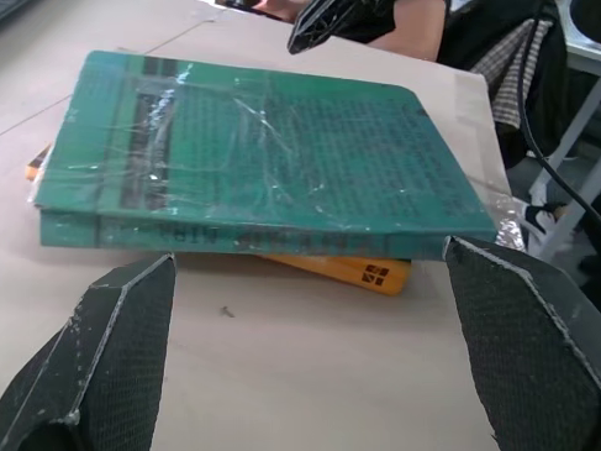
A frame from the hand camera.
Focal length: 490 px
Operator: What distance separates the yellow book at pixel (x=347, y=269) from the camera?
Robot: ~26.4 cm.
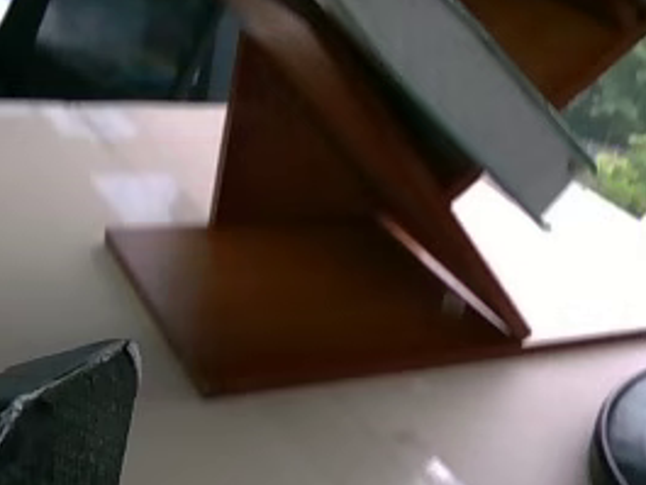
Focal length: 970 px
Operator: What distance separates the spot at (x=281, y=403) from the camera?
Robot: ~39.4 cm.
